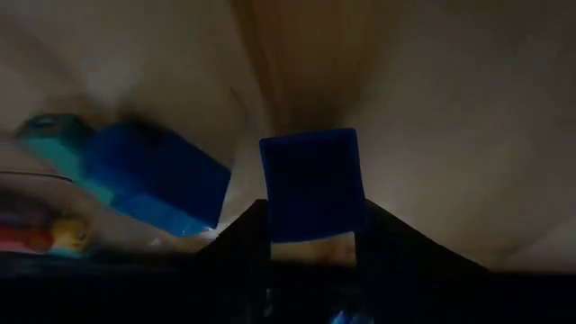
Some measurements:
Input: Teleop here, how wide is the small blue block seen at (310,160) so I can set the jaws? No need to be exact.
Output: Approximately 3 cm
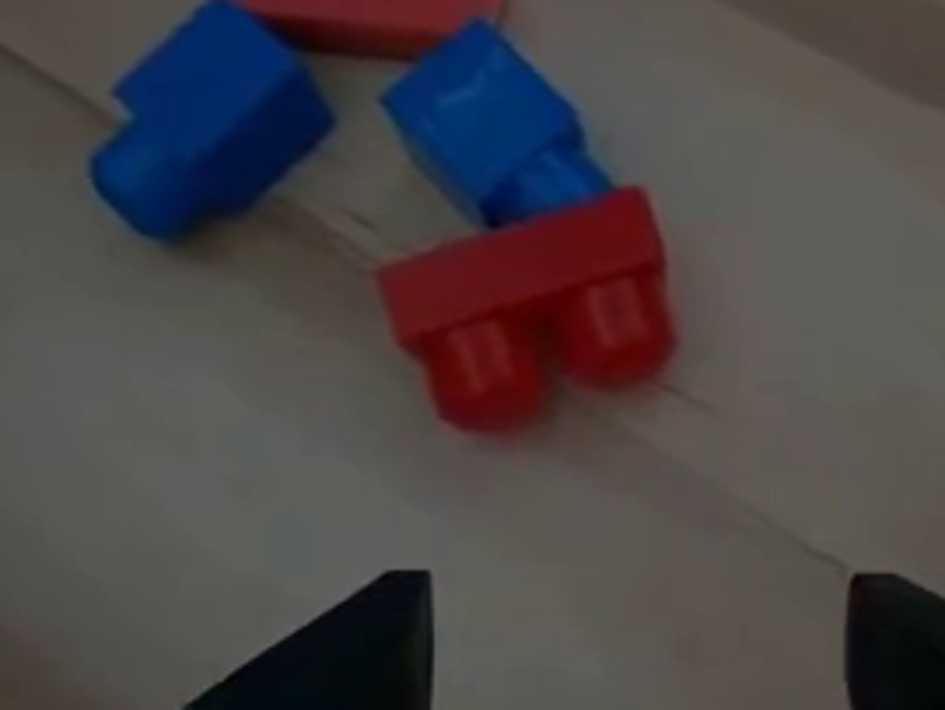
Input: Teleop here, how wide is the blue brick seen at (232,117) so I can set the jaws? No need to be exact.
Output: Approximately 6 cm
